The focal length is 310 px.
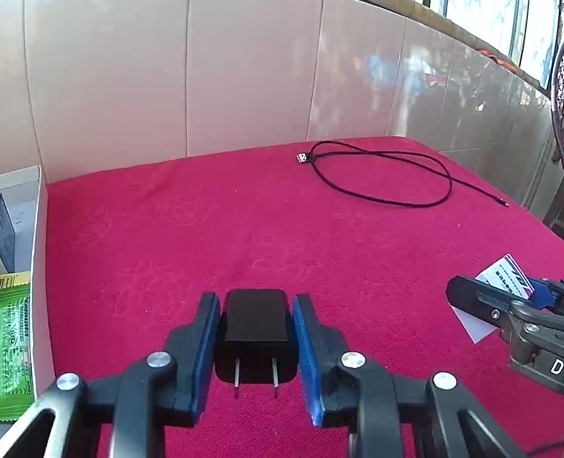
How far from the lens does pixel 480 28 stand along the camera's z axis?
2.888 ft

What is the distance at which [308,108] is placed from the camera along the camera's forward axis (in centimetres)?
45.6

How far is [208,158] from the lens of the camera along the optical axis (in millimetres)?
401

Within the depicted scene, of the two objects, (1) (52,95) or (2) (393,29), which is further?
(2) (393,29)

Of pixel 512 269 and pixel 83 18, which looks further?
pixel 83 18

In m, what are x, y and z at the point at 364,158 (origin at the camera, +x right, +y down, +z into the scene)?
(0.129, -0.107, 0.459)

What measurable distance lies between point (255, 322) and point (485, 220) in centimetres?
38.6

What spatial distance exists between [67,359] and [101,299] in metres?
0.057

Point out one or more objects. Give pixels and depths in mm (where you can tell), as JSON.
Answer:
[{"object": "tiled wall", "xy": [249, 66], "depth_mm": 370}, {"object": "white tray", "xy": [40, 282], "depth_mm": 176}, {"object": "black cable", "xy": [385, 197]}, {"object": "black charger", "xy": [258, 335], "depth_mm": 101}, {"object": "green packet", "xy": [0, 349]}, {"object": "red cloth", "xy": [259, 241], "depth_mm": 279}]

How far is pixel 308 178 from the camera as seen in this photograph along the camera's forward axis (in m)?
0.386

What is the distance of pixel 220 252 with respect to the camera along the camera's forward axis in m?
0.261

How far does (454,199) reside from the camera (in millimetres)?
393

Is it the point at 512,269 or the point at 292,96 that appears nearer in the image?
the point at 512,269

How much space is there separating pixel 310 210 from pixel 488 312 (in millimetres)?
222

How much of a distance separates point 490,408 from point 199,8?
484 mm

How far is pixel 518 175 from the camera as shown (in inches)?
52.13

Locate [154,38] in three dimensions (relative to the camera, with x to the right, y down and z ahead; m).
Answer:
(-0.144, -0.222, 0.288)

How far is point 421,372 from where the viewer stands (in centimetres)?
18.6
